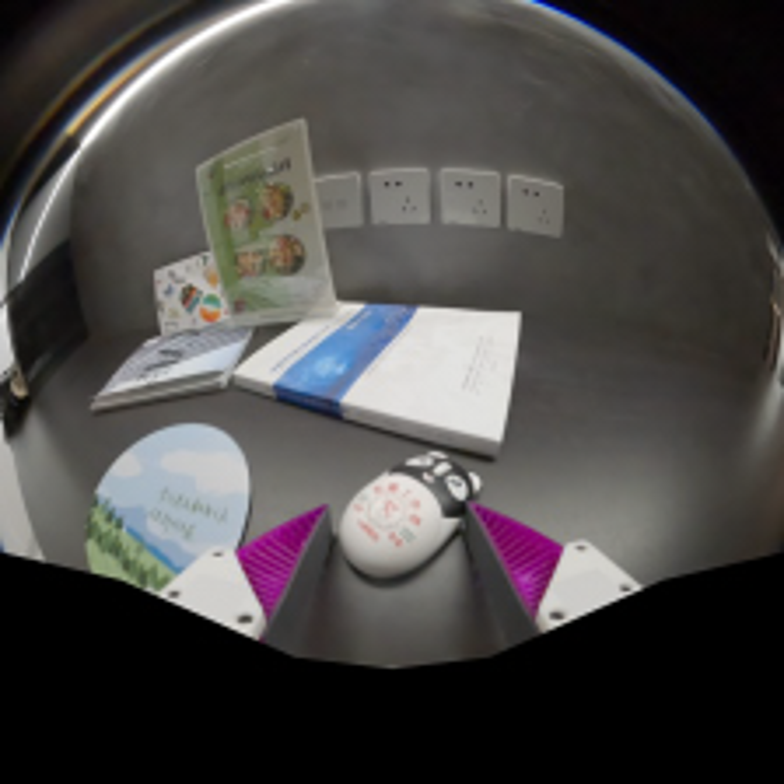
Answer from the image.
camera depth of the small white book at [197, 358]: 15.6 inches.
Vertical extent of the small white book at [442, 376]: 1.3 inches.
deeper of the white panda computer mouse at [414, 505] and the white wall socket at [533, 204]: The white wall socket.
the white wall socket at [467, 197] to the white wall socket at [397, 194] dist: 4.0 inches.
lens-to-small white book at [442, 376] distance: 11.8 inches.
